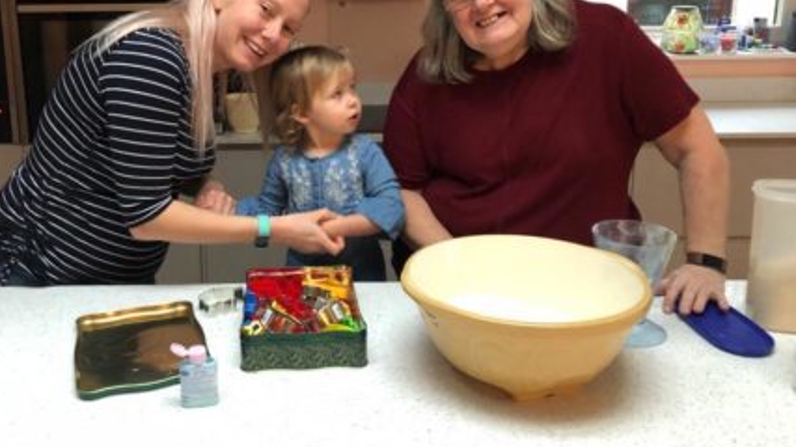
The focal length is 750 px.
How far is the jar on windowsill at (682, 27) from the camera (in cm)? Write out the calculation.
Edges: (682, 5), (682, 54)
Actual size ~ 20.7 cm
Size in pixels = 54 - 5 = 49 px
Depth = focal length * actual size / size in pixels = 750 * 20.7 / 49 = 316.8 cm
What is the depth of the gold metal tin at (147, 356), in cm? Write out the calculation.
Edges: (73, 359), (205, 339)
Actual size ~ 18.5 cm
Size in pixels = sqrt((205 - 73)**2 + (359 - 339)**2) = 134 px
Depth = focal length * actual size / size in pixels = 750 * 18.5 / 134 = 103.5 cm
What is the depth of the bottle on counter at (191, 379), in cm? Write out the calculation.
Edges: (191, 345), (203, 407)
Actual size ~ 7.6 cm
Size in pixels = sqrt((203 - 191)**2 + (407 - 345)**2) = 63 px
Depth = focal length * actual size / size in pixels = 750 * 7.6 / 63 = 90.5 cm
